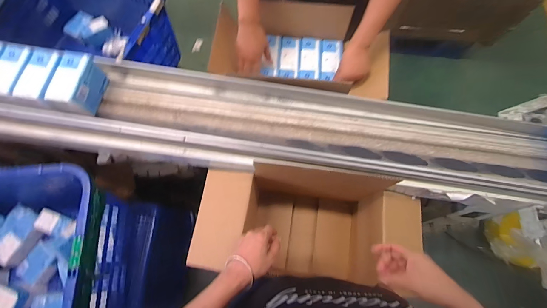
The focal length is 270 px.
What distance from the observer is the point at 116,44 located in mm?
1303

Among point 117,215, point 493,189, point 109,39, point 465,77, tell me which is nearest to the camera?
point 493,189

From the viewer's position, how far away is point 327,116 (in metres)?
0.686

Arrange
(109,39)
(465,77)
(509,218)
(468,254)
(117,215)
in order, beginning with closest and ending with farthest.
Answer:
(509,218) → (117,215) → (109,39) → (468,254) → (465,77)

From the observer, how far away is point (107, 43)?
1.261 m

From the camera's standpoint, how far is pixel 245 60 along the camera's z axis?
0.761 meters

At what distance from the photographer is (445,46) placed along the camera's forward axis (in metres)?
1.657

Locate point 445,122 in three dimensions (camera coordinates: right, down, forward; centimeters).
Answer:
(44.0, -8.1, 69.4)

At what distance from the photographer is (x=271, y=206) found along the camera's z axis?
0.905 meters

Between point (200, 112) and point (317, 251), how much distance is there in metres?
0.568

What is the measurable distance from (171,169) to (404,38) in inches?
59.75

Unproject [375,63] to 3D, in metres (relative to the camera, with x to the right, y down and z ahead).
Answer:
(0.287, -0.253, 0.763)

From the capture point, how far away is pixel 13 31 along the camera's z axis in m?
1.156

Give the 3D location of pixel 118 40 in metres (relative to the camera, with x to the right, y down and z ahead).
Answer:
(-0.745, -0.545, 1.302)

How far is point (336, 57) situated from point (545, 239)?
0.682 metres

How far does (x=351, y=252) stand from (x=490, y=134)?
507 millimetres

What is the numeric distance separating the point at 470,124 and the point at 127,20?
1.437 m

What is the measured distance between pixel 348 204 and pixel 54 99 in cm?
84.0

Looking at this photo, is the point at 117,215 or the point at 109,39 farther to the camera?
the point at 109,39

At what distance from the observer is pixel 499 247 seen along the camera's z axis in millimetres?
768

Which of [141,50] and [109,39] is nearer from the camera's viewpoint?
[141,50]

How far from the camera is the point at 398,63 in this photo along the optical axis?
4.958ft

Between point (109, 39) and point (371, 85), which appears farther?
point (109, 39)
